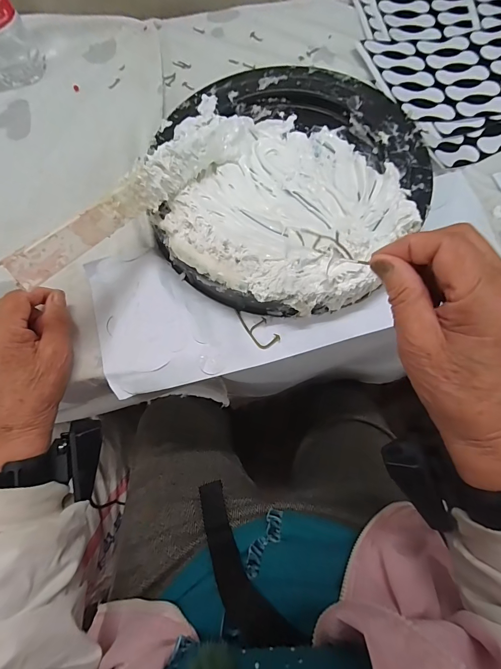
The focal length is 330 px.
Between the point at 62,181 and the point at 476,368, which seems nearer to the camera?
the point at 476,368

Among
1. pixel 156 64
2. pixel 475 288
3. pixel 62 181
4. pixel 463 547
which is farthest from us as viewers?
pixel 156 64

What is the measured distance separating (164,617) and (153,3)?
0.72m

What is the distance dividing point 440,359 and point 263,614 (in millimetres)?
221

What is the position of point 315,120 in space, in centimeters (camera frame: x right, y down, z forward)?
(7.1, -23.4, 36.2)

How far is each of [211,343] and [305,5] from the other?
0.51m

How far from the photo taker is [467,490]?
0.709ft

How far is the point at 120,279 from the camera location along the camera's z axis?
1.085ft

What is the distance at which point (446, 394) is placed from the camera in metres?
0.18

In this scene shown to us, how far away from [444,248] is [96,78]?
0.48 meters

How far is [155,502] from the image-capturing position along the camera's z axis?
42.1 centimetres

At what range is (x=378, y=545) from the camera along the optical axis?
296 millimetres

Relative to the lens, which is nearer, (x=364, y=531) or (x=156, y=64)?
(x=364, y=531)

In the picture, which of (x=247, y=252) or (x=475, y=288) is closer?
(x=475, y=288)

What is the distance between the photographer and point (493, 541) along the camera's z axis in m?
0.20

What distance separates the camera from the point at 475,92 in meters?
0.41

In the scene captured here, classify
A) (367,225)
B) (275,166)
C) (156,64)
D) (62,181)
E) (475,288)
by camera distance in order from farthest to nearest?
(156,64) → (62,181) → (275,166) → (367,225) → (475,288)

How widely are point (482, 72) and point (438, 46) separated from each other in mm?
70

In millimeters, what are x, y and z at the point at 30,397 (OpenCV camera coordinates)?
(-179, 51, 271)

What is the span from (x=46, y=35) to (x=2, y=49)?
0.09 meters

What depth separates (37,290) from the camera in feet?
0.98

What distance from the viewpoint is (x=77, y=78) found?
1.408 feet

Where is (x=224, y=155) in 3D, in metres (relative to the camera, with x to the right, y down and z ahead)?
(-0.027, -0.180, 0.335)
